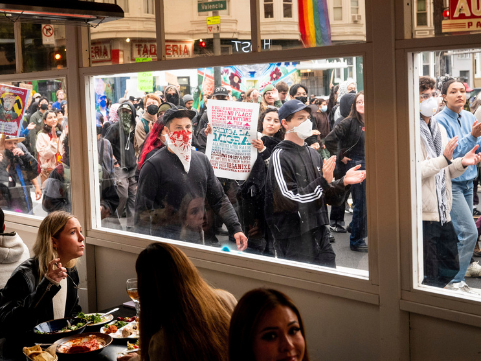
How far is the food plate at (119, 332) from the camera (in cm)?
351.5
